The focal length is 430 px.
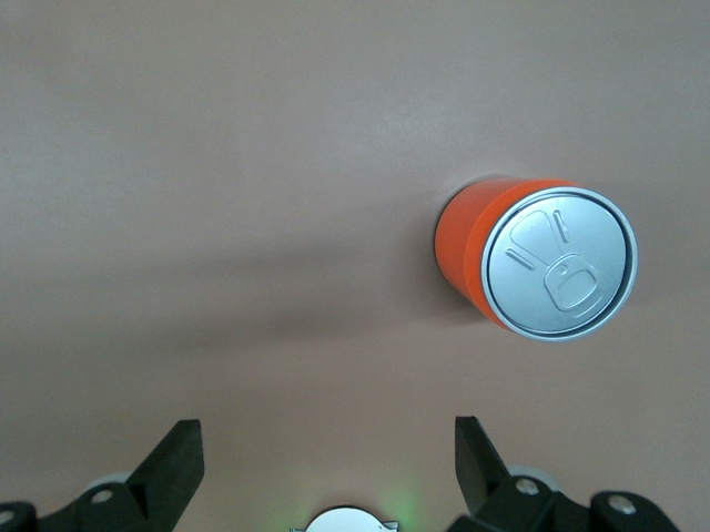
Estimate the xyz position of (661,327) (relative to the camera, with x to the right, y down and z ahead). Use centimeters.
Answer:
(48.0, 9.5, 67.2)

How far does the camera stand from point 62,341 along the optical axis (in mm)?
668

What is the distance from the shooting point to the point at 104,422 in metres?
0.699

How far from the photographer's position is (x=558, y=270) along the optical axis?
445 millimetres

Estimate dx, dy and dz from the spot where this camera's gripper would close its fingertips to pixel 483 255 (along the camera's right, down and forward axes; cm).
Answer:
(14.0, -7.2, 27.9)

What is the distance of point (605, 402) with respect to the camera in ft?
2.295

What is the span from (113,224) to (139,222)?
38mm

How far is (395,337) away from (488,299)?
24.9cm

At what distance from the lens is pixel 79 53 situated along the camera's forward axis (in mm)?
579

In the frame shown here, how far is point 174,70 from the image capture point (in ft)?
1.918

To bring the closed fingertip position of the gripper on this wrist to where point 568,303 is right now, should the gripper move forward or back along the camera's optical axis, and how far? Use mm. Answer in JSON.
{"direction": "forward", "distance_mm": 289}

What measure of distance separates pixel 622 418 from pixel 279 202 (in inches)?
25.94

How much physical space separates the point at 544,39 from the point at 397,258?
1.190 feet

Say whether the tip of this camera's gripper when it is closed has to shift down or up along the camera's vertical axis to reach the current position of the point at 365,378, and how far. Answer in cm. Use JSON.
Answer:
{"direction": "down", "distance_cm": 11.8}

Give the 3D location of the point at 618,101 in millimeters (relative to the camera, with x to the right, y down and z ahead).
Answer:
(367, -235, 599)

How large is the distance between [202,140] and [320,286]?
10.61 inches

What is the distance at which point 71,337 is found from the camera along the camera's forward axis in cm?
66.6

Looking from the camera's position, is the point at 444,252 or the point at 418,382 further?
the point at 418,382

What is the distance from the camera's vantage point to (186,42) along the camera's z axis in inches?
22.73

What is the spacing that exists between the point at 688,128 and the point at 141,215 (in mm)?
800

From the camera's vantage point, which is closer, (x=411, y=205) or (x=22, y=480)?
(x=411, y=205)

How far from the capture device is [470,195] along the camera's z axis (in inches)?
21.94

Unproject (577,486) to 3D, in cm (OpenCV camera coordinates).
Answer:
(37.8, 37.7, 73.3)

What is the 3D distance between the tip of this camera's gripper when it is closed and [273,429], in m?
0.593
